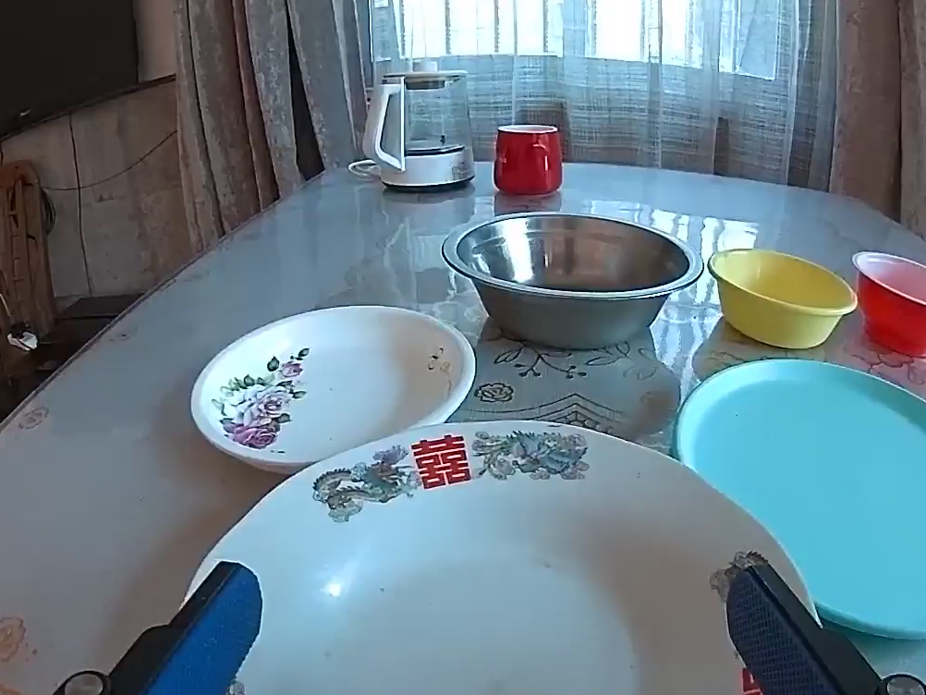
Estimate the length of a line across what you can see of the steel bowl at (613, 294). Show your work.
Actual size ≈ 12.9 cm
Edge pixels: (458, 272), (675, 290)
Size in pixels = sqrt((675 - 458)^2 + (290 - 272)^2) = 218 px
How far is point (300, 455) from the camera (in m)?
0.265
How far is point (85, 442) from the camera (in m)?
0.281
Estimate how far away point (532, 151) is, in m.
0.659
